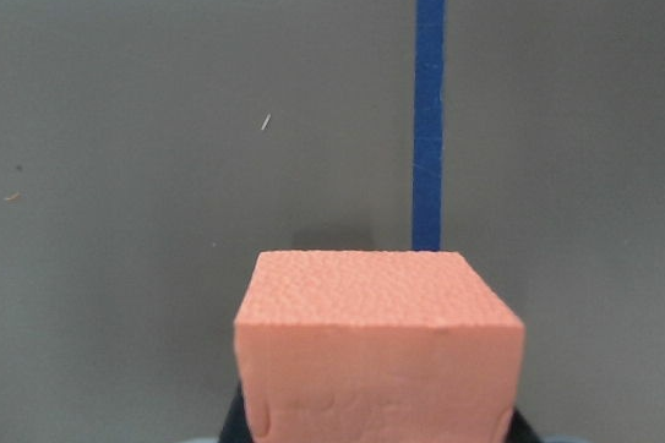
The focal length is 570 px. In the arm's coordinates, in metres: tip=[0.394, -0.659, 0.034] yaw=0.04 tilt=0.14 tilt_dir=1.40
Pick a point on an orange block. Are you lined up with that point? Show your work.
Orange block: pixel (379, 357)
Spot straight below the gripper: (365, 404)
Offset right in the image ≈ -0.001 m
Offset up in the image ≈ 0.024 m
Image right, in the arm's axes = (cos(yaw), sin(yaw)) = (cos(0.04), sin(0.04)) = (0.999, 0.040)
Image up, in the arm's axes = (-sin(yaw), cos(yaw)) = (-0.040, 0.999)
Move = offset right × image right + offset up × image up = -0.001 × (0.999, 0.040) + 0.024 × (-0.040, 0.999) = (-0.002, 0.024) m
Target = tip + move = (0.394, -0.659) + (-0.002, 0.024) = (0.392, -0.635) m
Length of the move = √((-0.002)² + 0.024²) = 0.024 m
Lined up (within 0.02 m)? 0.024 ≥ 0.02, so no
